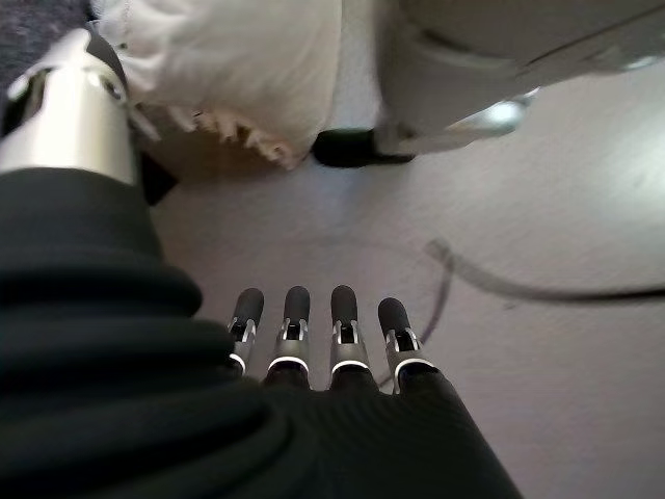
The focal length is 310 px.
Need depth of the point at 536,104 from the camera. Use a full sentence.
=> The distance between the lens and the point at 536,104 is 50 cm.
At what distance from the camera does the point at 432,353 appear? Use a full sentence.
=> The camera sees the point at 432,353 at a depth of 56 cm.
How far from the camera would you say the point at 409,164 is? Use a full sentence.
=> The camera sees the point at 409,164 at a depth of 53 cm.
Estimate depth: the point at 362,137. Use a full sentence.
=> The point at 362,137 lies at roughly 53 cm from the camera.
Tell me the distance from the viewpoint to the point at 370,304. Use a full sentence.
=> The point at 370,304 appears at a camera distance of 56 cm.
